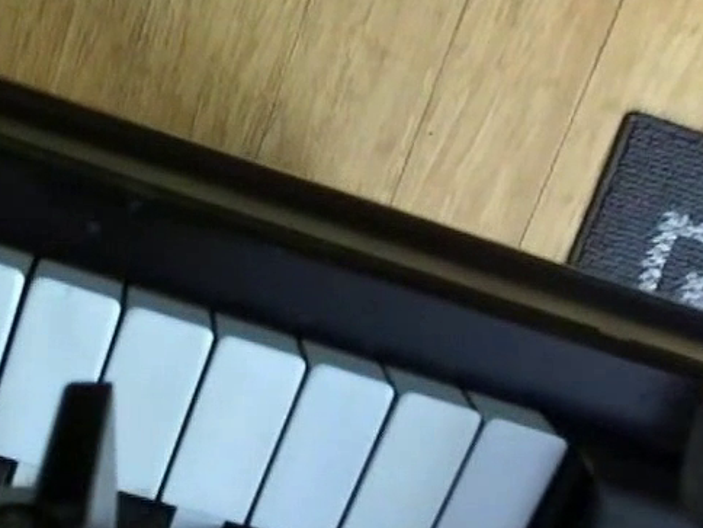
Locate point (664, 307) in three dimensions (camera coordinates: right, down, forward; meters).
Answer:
(0.092, 0.014, 0.338)

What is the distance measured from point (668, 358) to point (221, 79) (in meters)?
0.716

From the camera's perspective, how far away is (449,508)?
276mm

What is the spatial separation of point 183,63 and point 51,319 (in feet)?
2.424

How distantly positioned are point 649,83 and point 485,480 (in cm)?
81.4

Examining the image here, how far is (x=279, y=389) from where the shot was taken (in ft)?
0.849

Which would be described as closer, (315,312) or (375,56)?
(315,312)

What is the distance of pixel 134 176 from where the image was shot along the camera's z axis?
0.870 ft

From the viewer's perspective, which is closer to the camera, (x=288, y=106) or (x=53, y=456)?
(x=53, y=456)

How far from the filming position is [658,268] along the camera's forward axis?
106.9 cm

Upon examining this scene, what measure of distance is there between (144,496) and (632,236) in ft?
2.815

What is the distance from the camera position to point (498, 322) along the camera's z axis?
28.2 cm

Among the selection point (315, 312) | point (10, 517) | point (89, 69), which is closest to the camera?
point (10, 517)

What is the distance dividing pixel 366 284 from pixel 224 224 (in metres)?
0.039

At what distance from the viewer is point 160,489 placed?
26.2 cm

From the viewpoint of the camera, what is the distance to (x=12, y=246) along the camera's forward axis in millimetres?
255

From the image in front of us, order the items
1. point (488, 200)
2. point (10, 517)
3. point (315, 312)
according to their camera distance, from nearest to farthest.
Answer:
point (10, 517)
point (315, 312)
point (488, 200)

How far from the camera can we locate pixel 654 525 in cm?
27.9

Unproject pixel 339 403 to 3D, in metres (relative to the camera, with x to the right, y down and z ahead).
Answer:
(-0.004, 0.034, 0.262)

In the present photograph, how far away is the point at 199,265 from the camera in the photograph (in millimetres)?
264

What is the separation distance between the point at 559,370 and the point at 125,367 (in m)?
0.114

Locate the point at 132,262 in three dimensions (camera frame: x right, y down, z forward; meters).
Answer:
(-0.055, 0.000, 0.261)

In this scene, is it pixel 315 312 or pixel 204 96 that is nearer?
pixel 315 312
